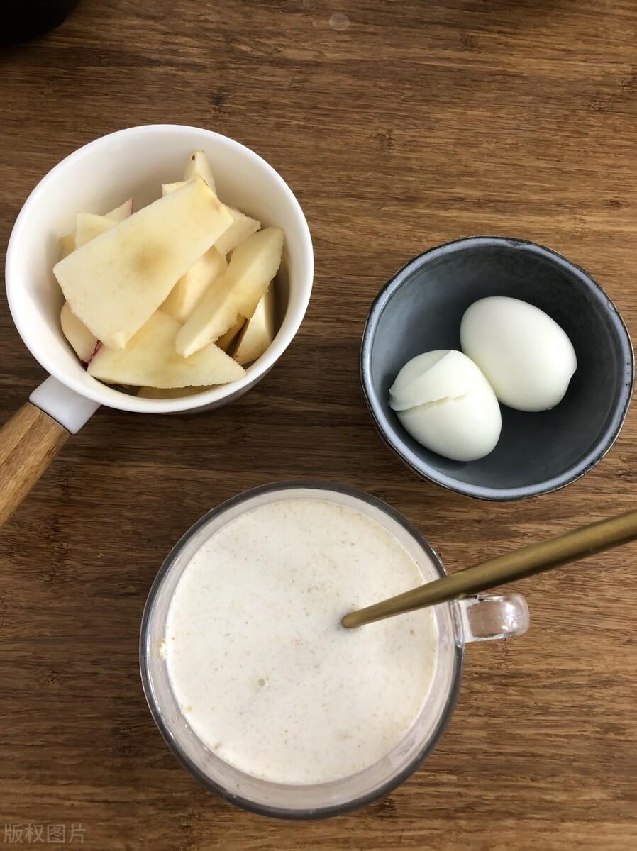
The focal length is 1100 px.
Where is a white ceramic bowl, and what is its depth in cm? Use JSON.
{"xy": [108, 191], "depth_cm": 42.1}
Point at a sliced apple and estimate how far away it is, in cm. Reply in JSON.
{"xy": [140, 261], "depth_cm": 38.1}
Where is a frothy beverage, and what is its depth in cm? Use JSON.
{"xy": [297, 642], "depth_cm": 42.3}
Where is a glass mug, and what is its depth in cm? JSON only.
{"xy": [425, 723], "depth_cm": 42.3}
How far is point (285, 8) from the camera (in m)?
0.48
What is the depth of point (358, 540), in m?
0.43
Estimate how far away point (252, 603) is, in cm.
42.6
